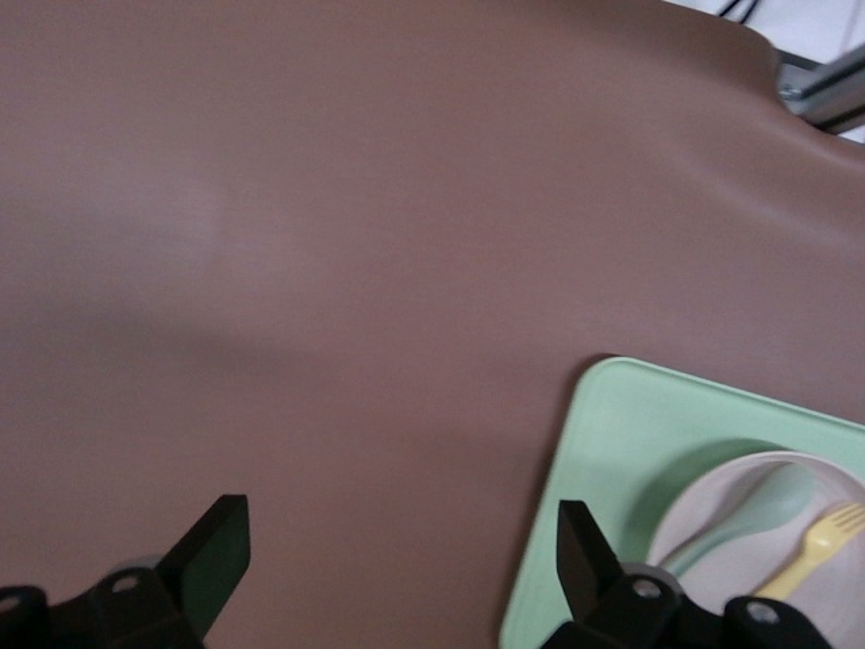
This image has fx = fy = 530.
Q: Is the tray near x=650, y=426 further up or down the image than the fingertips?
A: up
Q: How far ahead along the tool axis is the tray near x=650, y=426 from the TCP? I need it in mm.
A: 240 mm
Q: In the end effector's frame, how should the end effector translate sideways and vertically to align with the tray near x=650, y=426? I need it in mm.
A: 176 mm to the right / 34 mm down
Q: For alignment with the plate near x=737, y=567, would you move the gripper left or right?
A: right
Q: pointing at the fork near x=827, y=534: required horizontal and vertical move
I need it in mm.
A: 313 mm to the right / 117 mm down
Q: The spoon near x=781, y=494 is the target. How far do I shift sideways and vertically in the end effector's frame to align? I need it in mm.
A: 281 mm to the right / 88 mm down
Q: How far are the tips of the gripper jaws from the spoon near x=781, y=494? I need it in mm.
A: 378 mm
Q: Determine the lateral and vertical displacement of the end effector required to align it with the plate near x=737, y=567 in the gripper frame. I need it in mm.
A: 248 mm to the right / 146 mm down
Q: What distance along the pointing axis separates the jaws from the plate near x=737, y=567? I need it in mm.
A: 235 mm
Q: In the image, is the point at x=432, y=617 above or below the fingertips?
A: below
